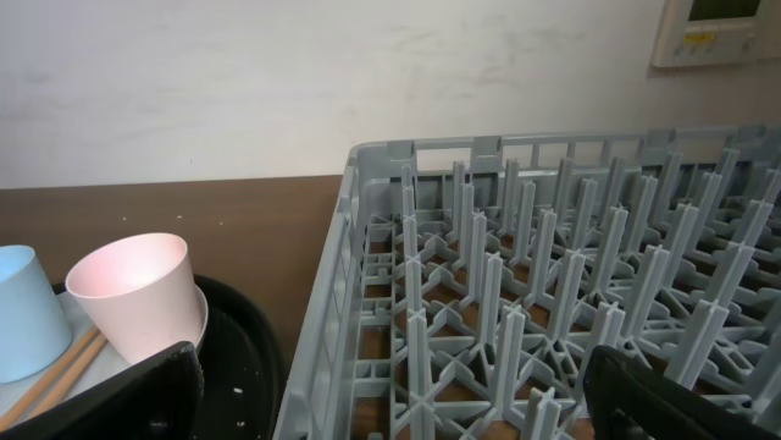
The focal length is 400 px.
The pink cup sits 237 millimetres from the gripper's fingertips.
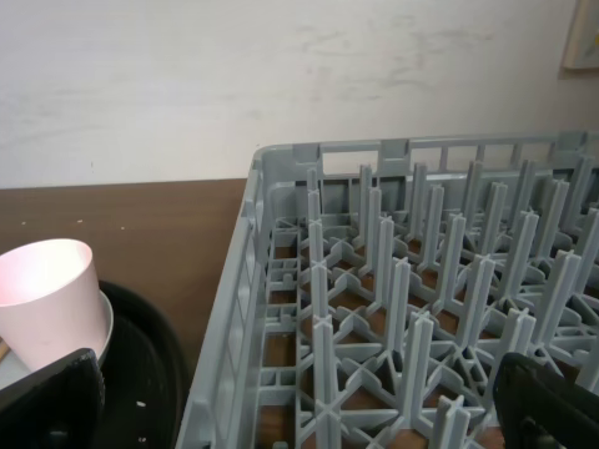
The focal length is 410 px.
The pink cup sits 244 millimetres from the gripper's fingertips.
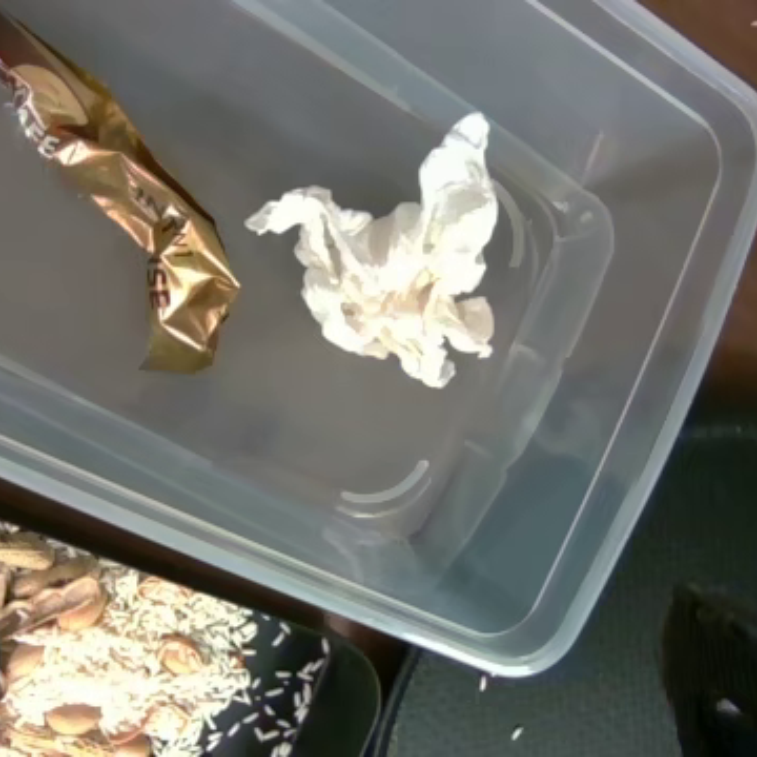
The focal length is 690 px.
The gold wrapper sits 196 millimetres from the gripper's fingertips.
